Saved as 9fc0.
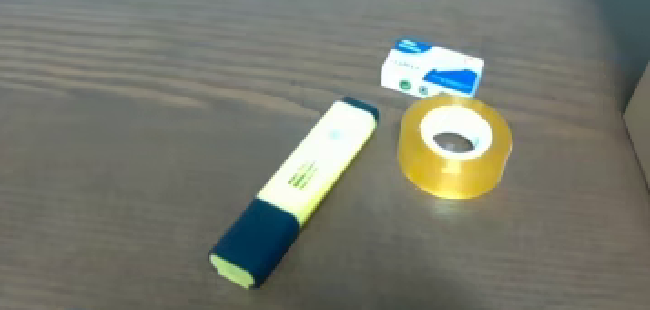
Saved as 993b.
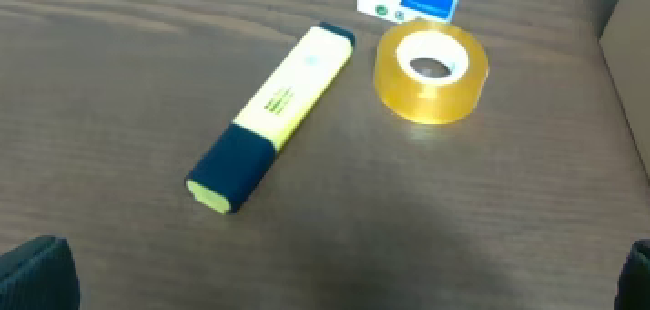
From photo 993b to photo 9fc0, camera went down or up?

Up.

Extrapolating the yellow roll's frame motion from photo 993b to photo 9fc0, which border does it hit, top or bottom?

Bottom.

